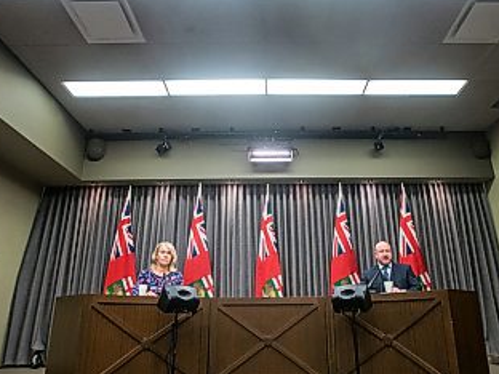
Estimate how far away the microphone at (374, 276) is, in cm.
407.8
